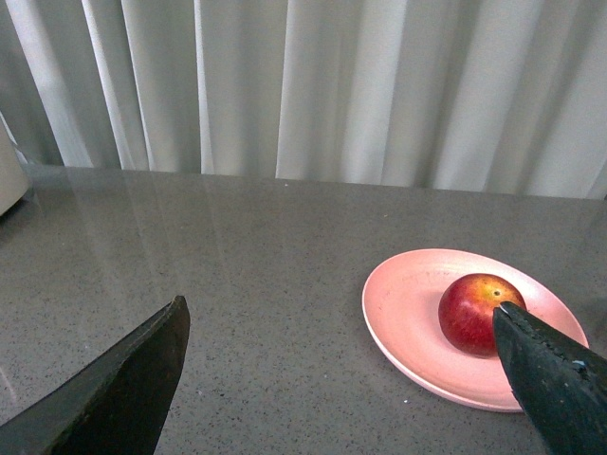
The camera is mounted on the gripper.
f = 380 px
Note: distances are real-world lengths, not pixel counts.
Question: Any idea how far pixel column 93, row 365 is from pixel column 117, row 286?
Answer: Roughly 44.6cm

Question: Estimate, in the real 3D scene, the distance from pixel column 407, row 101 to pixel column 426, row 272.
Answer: Roughly 31.2cm

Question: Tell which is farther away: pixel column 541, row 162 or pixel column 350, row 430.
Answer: Pixel column 541, row 162

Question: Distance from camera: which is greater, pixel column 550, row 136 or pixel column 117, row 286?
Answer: Pixel column 550, row 136

